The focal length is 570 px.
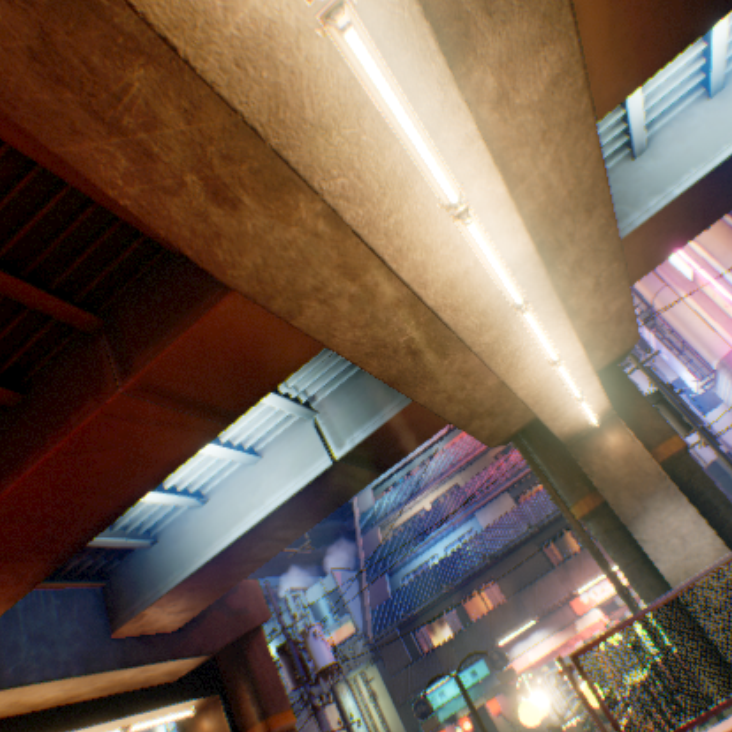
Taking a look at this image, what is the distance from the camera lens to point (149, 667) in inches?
565

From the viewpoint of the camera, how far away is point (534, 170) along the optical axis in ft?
22.7

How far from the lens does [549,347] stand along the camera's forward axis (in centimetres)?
910

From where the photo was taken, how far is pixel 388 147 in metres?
4.96

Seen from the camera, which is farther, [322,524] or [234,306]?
[322,524]

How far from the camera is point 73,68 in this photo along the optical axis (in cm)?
464

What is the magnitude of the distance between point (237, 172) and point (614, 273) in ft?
23.3

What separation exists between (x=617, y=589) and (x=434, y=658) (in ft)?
51.8

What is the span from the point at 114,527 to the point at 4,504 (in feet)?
16.6

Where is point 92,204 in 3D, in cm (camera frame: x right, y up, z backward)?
(-342, 204, -761)

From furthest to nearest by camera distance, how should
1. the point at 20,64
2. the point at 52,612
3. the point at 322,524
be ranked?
the point at 322,524
the point at 52,612
the point at 20,64

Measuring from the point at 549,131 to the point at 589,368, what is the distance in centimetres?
577

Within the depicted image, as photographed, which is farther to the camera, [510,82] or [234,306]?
[234,306]

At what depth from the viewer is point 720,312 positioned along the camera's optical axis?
2543cm

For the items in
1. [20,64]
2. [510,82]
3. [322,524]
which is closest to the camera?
[20,64]

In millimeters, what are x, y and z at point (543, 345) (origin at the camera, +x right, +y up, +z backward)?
(2924, 321, -9013)

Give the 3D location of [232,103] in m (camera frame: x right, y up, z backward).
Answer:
(-0.91, 1.83, -4.13)

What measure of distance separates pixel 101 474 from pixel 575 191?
817cm

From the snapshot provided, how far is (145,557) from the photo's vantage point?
1419cm

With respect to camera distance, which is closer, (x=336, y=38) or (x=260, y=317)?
(x=336, y=38)

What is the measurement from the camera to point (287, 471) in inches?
508

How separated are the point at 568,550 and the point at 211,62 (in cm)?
2743

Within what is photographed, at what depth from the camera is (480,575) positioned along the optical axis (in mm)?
27646
